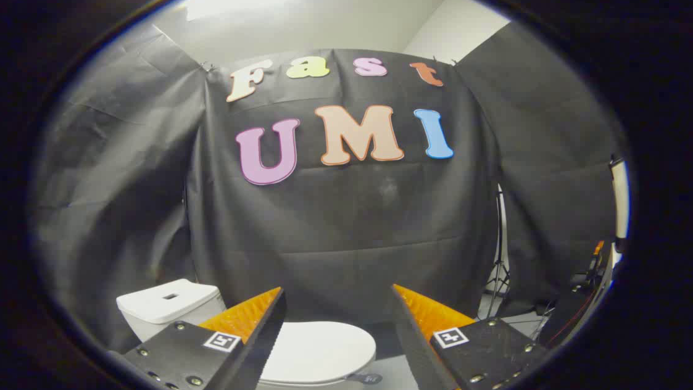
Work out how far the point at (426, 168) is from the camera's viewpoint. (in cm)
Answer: about 88.2 centimetres
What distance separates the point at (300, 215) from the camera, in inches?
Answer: about 32.0 inches
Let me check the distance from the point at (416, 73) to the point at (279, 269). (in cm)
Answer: about 143.7 centimetres
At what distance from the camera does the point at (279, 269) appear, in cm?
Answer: about 78.1 centimetres
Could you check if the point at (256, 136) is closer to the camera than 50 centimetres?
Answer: no
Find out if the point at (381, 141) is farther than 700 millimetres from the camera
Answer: yes
